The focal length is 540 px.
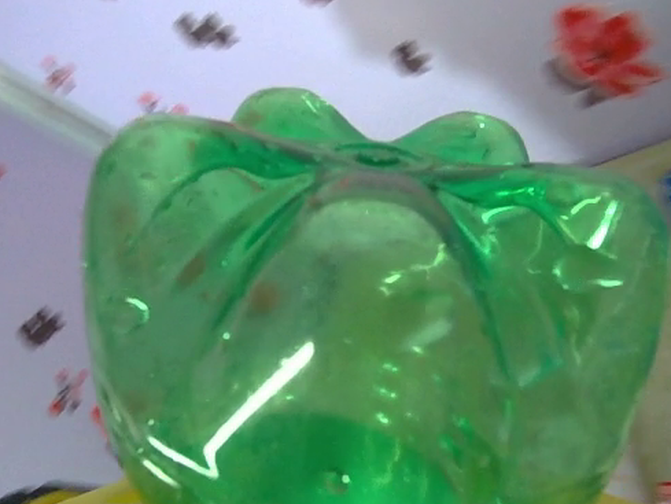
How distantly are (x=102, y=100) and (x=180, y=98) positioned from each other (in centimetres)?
13.8

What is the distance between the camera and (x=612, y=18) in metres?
0.462

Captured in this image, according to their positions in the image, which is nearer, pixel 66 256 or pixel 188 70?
pixel 188 70

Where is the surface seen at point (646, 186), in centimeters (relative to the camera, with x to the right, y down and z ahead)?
(29.9, -6.3, 52.2)

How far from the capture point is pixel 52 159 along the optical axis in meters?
0.800

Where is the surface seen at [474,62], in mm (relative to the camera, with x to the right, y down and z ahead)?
(137, -187, 541)

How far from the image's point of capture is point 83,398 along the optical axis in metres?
0.748

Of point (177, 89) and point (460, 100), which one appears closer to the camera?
point (460, 100)

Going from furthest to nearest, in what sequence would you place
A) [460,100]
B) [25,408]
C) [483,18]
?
[25,408] → [460,100] → [483,18]

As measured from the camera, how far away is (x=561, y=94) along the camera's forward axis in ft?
1.783

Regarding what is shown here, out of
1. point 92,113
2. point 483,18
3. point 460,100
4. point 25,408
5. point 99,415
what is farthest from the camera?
point 92,113

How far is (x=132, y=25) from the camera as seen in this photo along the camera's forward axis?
62.7cm

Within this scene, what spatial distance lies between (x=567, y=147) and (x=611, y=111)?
0.066 meters

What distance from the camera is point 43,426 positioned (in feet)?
2.335

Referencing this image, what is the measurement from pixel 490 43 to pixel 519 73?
45 millimetres

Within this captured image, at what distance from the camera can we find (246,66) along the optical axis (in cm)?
63.6

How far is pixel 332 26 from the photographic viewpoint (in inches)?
21.79

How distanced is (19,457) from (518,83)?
0.766 metres

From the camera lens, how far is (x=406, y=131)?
2.150ft

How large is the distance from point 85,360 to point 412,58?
0.605m

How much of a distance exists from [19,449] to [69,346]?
150 mm

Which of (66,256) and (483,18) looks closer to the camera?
(483,18)

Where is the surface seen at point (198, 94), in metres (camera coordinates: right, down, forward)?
(-0.179, -0.205, 0.703)
